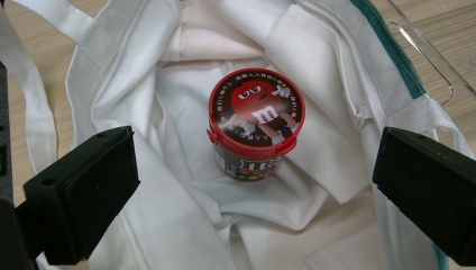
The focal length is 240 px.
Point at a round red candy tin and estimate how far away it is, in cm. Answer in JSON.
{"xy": [256, 102], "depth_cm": 16.0}
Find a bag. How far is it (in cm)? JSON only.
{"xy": [311, 218], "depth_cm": 19.3}
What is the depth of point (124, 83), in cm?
19.8
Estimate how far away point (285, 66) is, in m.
0.23
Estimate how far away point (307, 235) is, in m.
0.20
